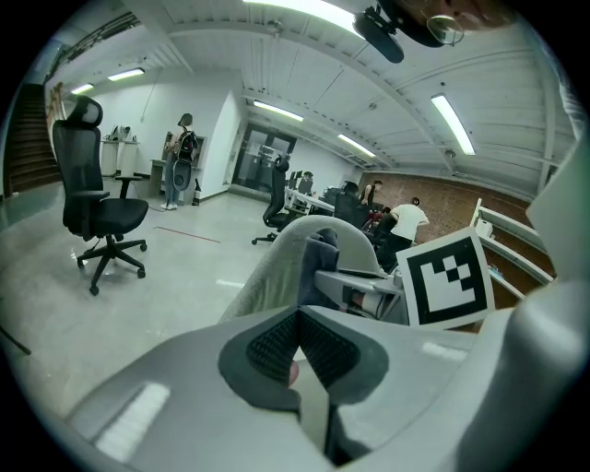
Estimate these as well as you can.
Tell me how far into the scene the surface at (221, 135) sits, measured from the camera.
About 2414 millimeters.

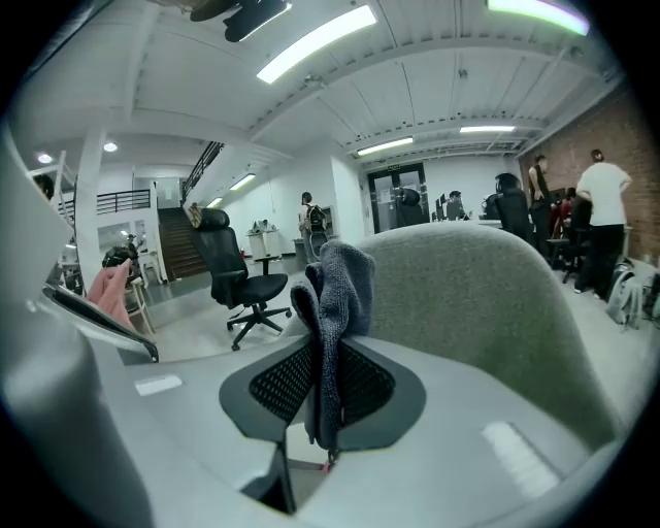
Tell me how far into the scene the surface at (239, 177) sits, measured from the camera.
About 3933 millimeters.

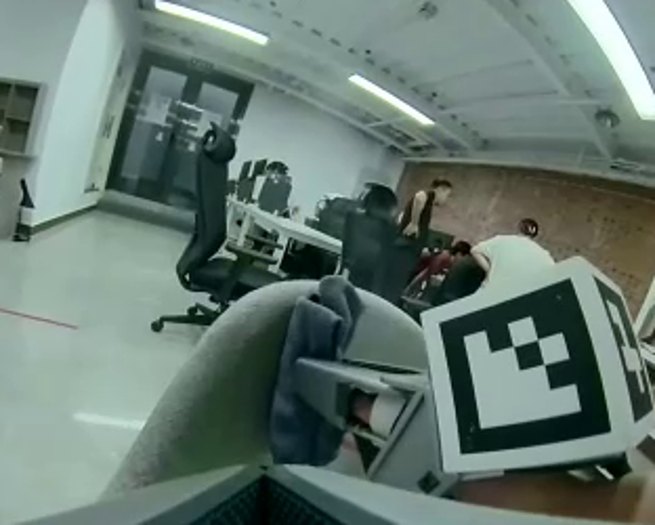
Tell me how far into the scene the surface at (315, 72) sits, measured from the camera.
About 4102 millimeters.

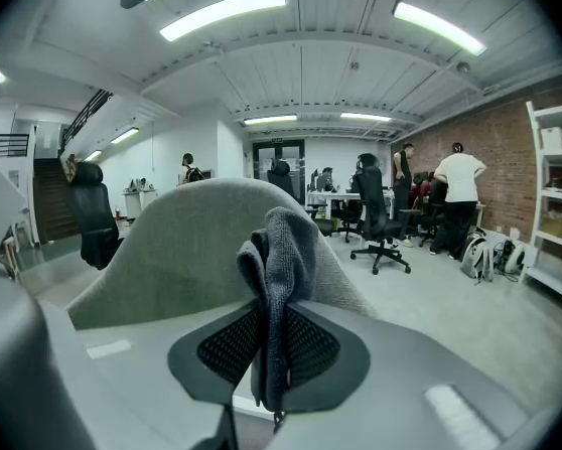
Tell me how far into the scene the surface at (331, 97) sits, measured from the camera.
About 2613 millimeters.

